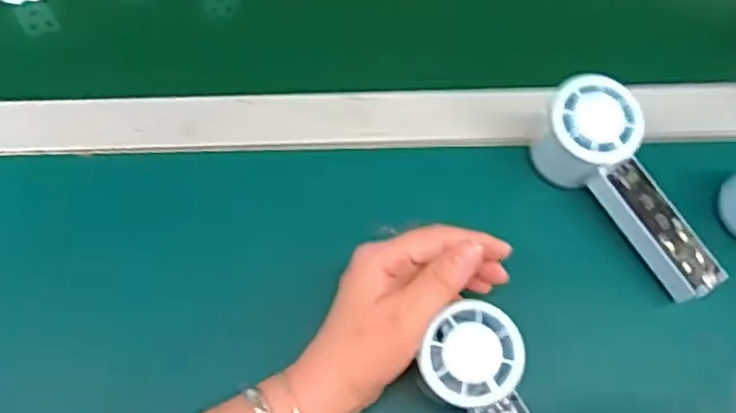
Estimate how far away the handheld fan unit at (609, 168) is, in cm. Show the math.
Endpoints: (549, 101), (726, 277)
Real span: about 16.4 cm
Span in the image = sqrt((726 - 549)^2 + (277 - 101)^2) = 250 px
Focal length: about 680 px
Distance from the camera = focal length * real span / span in the image = 680 * 16.4 / 250 = 44.6 cm
